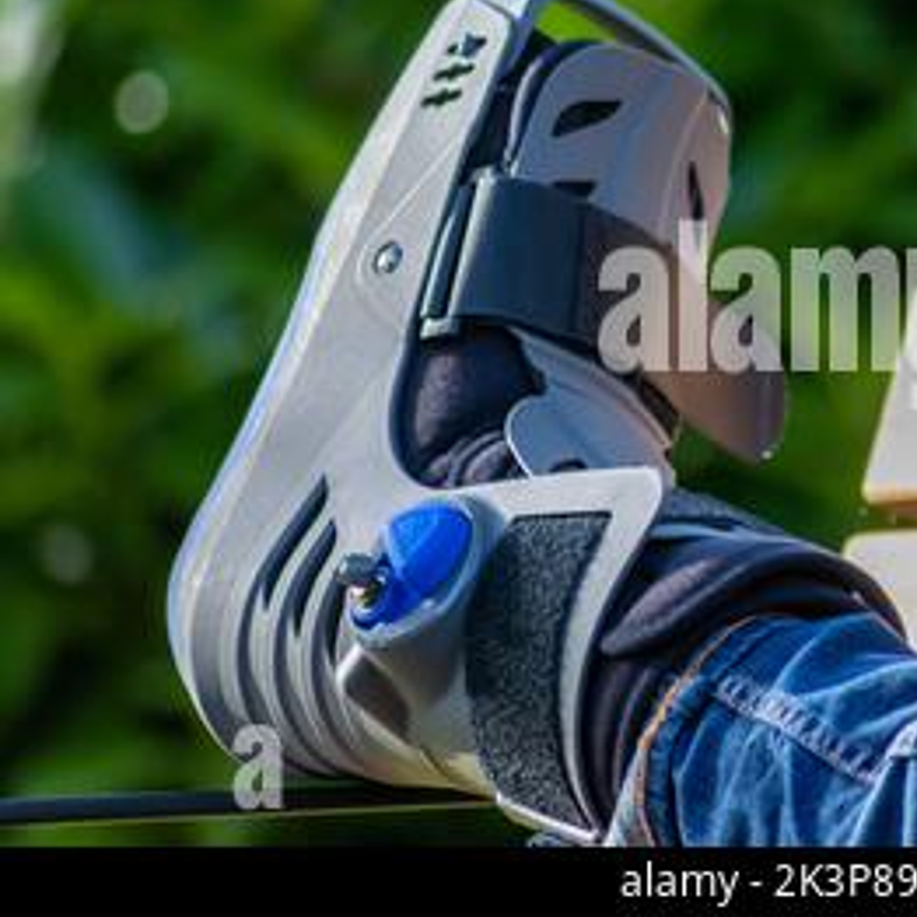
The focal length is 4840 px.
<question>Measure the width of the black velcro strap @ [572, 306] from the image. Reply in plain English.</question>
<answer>I'd say 0.05 meters.</answer>
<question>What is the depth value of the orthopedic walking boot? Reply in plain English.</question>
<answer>Close to 1.79 meters.</answer>
